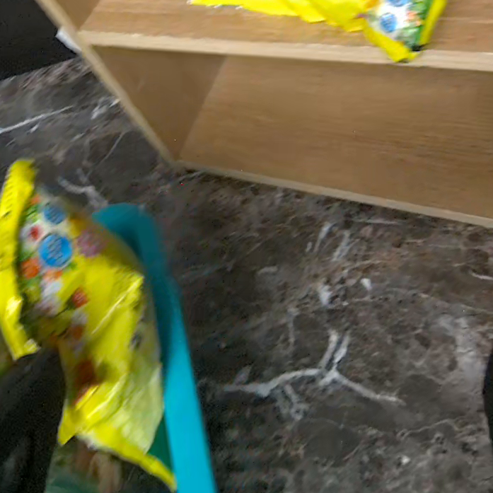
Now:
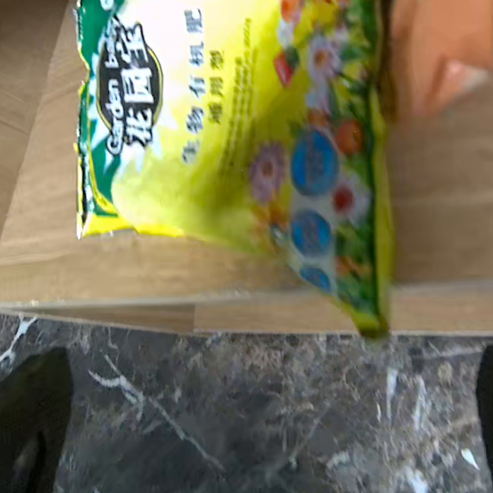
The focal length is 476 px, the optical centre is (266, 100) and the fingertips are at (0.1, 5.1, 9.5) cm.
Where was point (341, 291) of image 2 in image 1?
[400, 31]
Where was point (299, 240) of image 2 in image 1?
out of view
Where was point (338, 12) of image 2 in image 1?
out of view
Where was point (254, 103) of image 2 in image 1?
out of view
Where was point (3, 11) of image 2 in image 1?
out of view
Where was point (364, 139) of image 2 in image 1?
out of view
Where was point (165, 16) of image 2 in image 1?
out of view
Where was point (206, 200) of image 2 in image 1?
out of view
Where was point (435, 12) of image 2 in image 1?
out of view
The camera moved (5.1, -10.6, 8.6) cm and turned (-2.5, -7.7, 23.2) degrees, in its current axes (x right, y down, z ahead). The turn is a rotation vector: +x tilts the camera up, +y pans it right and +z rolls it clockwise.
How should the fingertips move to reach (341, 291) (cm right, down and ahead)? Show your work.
In image 1: (400, 31)
Lens distortion: small
Without the rotation = (400, 31) rotated by (2.5, 7.7, -23.2) degrees = (427, -56)
Disparity in y = -56 - 291 = -347 px
Pixels from centre = -56 - 100 = -156 px
Depth = (focal length * move down - pixels from centre * move ahead) / disparity = (476 * (-10.6) - (-156) * 8.6) / (-347) = (-5045.6 - (-1341.6)) / (-347) = -3704 / (-347) = 10.7 cm
Right of the camera ≈ 1.7 cm
Down from the camera ≈ 4.0 cm
From the fingertips = (right, down, depth) - fingertips = (1.7, 4.0, 10.7) - (0.1, 5.1, 9.5) = (1.6, -1.1, 1.2) cm
Between the fingers? no
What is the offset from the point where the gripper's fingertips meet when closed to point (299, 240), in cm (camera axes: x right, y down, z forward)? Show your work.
In image 1: out of view, so can't triangulate
Depth ≈ 11.4 cm
Right of the camera ≈ 0.8 cm
Down from the camera ≈ 3.1 cm
From the fingertips = (right, down, depth) - fingertips = (0.8, 3.1, 11.4) - (0.1, 5.1, 9.5) = (0.7, -2.0, 1.9) cm
Between the fingers? no
